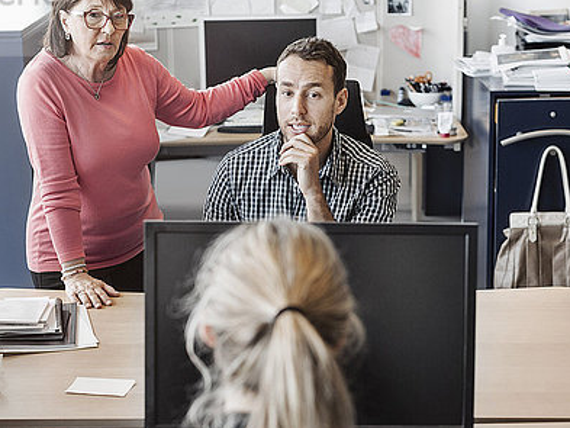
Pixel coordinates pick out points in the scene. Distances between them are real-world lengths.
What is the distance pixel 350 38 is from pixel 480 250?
117cm

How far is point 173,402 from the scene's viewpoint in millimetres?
1653

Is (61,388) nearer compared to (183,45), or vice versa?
(61,388)

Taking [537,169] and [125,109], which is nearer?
[125,109]

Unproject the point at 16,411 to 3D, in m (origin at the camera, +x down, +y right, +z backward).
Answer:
(0.37, -0.51, -1.99)

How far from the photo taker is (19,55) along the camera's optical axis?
3.66 metres

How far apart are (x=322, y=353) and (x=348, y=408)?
8 cm

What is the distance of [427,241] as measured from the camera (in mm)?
1633

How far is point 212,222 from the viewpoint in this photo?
166 cm

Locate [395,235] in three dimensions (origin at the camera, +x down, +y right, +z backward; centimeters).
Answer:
(3, 17, -163)

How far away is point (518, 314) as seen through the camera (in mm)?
2425

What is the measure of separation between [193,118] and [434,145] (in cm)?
184

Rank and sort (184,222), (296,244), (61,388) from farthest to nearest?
(61,388) → (184,222) → (296,244)

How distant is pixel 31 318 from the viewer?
2.28m

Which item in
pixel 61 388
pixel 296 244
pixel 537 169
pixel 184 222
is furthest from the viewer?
pixel 537 169

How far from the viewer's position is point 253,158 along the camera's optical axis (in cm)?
268

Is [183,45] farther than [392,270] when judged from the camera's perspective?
Yes

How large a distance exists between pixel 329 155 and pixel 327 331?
4.84 ft

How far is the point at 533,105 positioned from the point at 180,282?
2.63m

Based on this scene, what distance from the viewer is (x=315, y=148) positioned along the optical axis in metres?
2.52

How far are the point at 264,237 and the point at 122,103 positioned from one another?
1.59 m

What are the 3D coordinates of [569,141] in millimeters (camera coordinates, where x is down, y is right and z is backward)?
(-274, 1077, -4006)

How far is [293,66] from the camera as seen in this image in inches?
99.3
